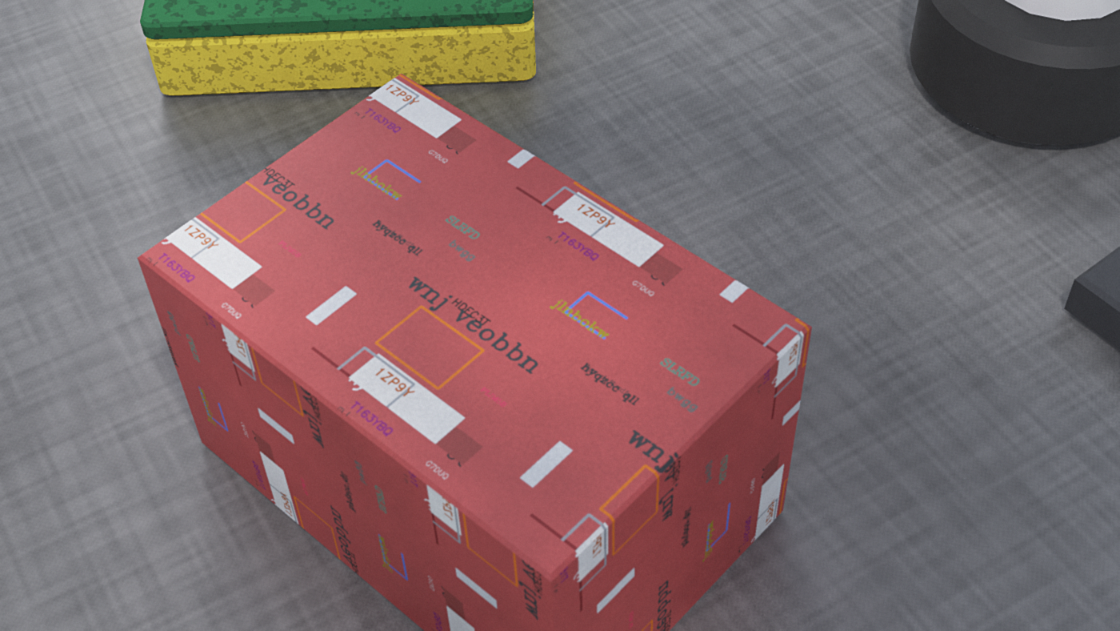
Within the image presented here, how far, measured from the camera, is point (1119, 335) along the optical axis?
1.219 ft

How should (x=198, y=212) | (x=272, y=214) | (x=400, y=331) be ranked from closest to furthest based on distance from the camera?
1. (x=400, y=331)
2. (x=272, y=214)
3. (x=198, y=212)

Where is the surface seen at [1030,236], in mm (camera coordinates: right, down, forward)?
(124, -21, 401)

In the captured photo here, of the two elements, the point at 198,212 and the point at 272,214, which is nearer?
the point at 272,214

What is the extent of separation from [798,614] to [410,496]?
97 millimetres

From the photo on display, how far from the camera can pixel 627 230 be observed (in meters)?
0.314

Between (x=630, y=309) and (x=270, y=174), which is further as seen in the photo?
(x=270, y=174)

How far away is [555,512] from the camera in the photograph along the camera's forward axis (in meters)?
0.270

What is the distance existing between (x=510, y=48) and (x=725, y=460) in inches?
6.99

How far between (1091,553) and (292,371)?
0.181 meters

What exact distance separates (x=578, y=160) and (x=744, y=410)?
0.487ft

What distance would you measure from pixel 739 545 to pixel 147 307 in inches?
6.52

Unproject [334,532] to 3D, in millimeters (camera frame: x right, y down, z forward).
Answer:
(-49, 47, 332)

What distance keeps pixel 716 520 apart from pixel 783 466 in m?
0.025

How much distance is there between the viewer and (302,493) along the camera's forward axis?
332 millimetres

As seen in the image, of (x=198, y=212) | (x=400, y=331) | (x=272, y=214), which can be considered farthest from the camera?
(x=198, y=212)

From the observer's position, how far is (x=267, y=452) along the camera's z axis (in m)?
0.332

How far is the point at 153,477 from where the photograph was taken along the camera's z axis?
0.358m

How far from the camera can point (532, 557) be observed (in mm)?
264

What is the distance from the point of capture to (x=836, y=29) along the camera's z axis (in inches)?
18.03

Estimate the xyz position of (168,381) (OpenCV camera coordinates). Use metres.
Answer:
(-0.097, 0.016, 0.377)

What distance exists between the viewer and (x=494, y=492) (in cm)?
27.3

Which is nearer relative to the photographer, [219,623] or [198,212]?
[219,623]
